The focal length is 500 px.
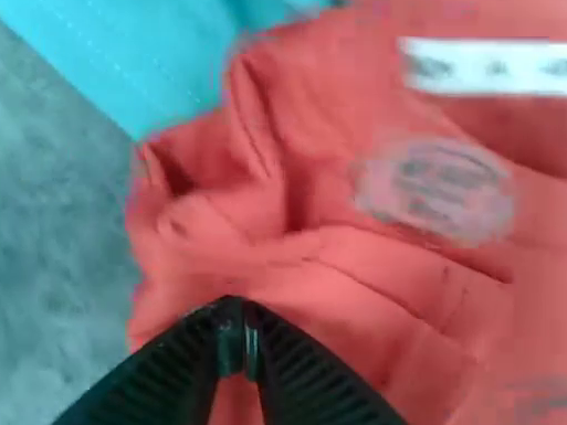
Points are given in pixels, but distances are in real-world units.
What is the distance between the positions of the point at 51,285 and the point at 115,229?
0.023m

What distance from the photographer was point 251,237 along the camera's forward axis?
0.408ft

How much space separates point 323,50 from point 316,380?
7.9 centimetres

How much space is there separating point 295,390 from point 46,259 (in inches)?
2.95

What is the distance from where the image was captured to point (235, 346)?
0.119m

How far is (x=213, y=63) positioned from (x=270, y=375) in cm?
7.7

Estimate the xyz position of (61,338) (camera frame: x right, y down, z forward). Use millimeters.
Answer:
(-61, 35, 135)

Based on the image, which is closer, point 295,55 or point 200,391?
point 200,391

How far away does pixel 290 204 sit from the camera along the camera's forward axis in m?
0.126

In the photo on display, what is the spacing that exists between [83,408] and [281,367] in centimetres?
4.0

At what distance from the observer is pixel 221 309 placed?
0.409ft

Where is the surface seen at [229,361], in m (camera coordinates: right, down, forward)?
(-0.013, 0.036, 0.120)

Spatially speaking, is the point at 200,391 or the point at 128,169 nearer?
the point at 200,391

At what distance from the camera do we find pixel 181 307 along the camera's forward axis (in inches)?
5.12

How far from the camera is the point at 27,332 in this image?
133 millimetres

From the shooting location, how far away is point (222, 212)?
4.76 inches

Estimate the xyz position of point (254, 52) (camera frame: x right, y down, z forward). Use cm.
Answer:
(-0.7, -4.0, 12.8)

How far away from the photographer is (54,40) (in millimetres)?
115

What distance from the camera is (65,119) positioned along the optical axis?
12.1 centimetres

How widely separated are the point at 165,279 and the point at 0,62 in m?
0.064
